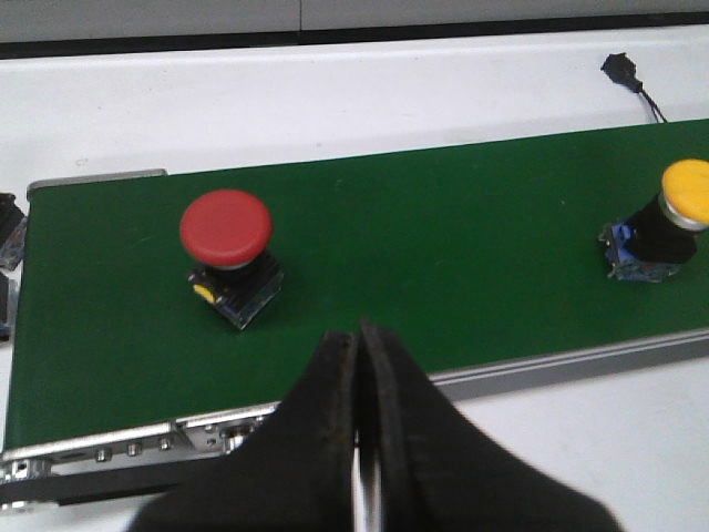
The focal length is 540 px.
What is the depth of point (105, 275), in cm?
29.6
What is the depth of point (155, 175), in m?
0.33
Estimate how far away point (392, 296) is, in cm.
30.5
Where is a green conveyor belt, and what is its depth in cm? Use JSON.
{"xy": [463, 246], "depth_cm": 32.6}
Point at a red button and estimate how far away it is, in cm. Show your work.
Pixel: (225, 226)
Opposite edges: (181, 228), (271, 228)
Apparent size = 271 - 181 = 90 px
True size ≈ 3.8 cm
Distance from the camera = focal length * true size / apparent size = 540 * 3.8 / 90 = 22.8 cm
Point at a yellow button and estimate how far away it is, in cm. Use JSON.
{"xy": [685, 177], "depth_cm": 26.8}
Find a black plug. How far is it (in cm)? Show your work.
Pixel: (618, 67)
Opposite edges: (608, 56), (641, 89)
Apparent size = sqrt((641 - 608)^2 + (89 - 56)^2) = 47 px
True size ≈ 4.5 cm
Distance from the camera = focal length * true size / apparent size = 540 * 4.5 / 47 = 51.7 cm
